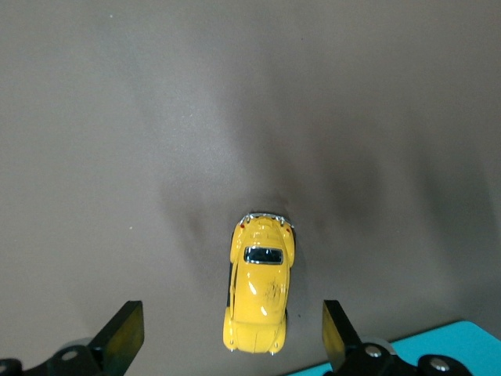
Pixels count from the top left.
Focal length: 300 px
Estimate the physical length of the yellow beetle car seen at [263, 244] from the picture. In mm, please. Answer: 97
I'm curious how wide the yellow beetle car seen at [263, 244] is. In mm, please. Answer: 40
